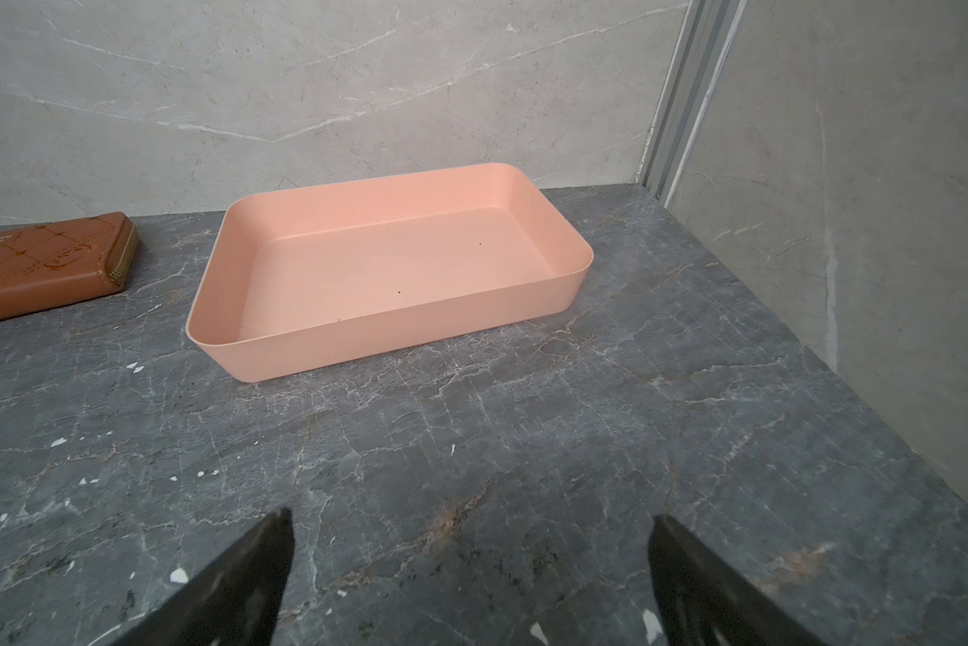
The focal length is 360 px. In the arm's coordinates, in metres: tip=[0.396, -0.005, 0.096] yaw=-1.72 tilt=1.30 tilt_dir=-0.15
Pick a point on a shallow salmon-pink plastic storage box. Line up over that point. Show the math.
Shallow salmon-pink plastic storage box: pixel (351, 270)
Spot straight below the gripper: (476, 620)
Gap right in the image ≈ -0.116 m
Gap up in the image ≈ 0.237 m
Image right, in the arm's axes = (cos(yaw), sin(yaw)) = (cos(-1.72), sin(-1.72)) = (-0.149, -0.989)
Image up, in the arm's axes = (-sin(yaw), cos(yaw)) = (0.989, -0.149)
Move = gap right × image right + gap up × image up = -0.116 × (-0.149, -0.989) + 0.237 × (0.989, -0.149) = (0.252, 0.079) m
New position = tip + move = (0.396, -0.005) + (0.252, 0.079) = (0.648, 0.074) m
Length of the move = √(0.252² + 0.079²) = 0.264 m
Already lined up (within 0.02 m)? 0.264 ≥ 0.02, so no
